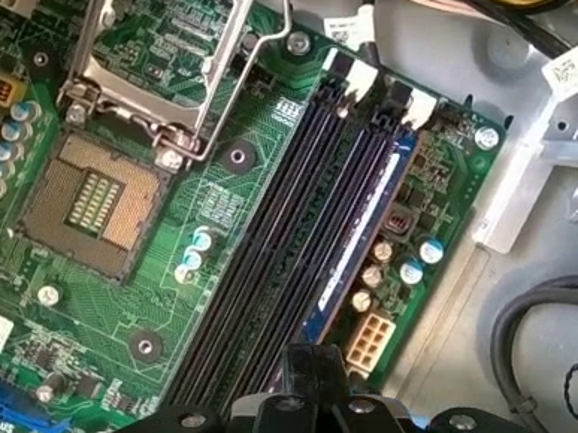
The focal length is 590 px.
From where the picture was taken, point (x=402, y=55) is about 20.9 cm away.
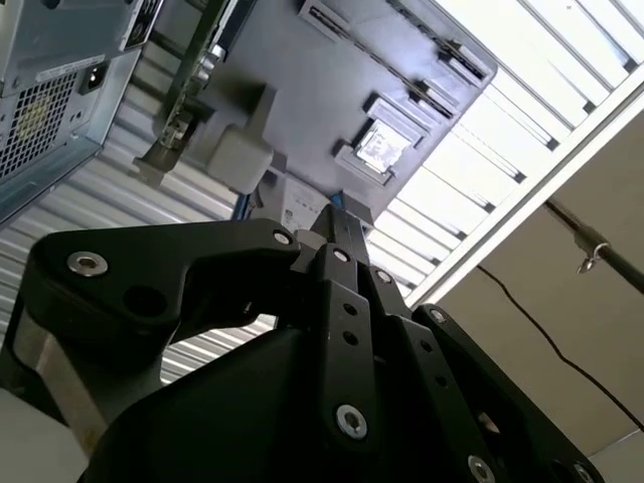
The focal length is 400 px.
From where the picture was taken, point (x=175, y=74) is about 32.1 cm away.
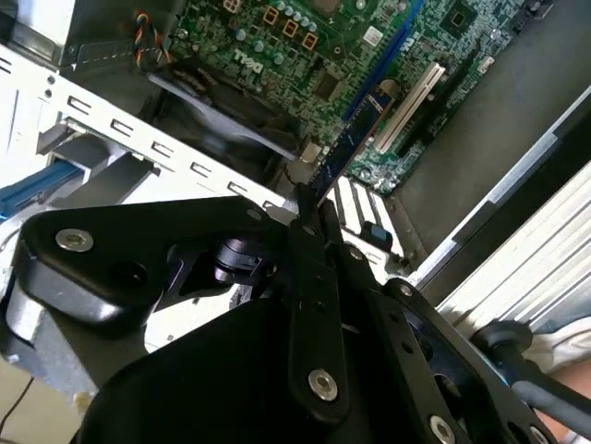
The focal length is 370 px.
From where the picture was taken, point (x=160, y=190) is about 38.3 cm away.
